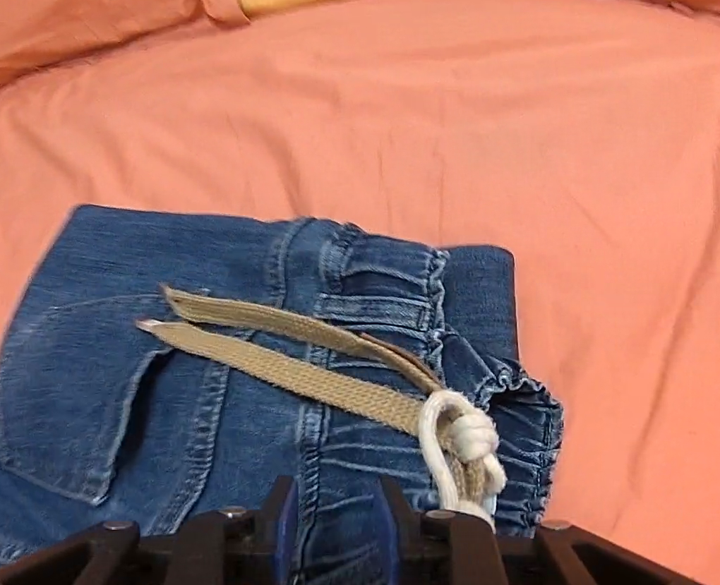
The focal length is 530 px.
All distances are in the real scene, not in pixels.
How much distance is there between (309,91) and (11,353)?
354mm

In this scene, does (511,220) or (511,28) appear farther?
(511,28)

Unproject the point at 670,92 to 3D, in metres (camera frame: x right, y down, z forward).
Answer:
(0.289, -0.197, 0.406)

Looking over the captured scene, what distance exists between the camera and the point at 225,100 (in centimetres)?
50.8

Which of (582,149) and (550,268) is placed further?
(582,149)

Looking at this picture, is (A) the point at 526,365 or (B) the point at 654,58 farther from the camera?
(B) the point at 654,58

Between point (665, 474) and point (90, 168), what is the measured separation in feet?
1.842

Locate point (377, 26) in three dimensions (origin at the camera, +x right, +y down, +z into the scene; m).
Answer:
(0.022, -0.310, 0.554)

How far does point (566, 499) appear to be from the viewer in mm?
227

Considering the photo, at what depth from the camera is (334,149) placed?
41.9 centimetres

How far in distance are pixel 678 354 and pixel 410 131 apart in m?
0.266

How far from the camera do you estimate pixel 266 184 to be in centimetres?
40.9

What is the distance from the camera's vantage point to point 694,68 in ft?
1.409

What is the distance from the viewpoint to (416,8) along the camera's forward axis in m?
0.571

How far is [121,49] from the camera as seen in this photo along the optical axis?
0.705 m

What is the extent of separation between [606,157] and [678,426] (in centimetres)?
21.6

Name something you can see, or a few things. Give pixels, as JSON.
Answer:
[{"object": "jeans", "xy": [118, 395]}]

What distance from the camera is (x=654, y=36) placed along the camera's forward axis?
47.6 centimetres
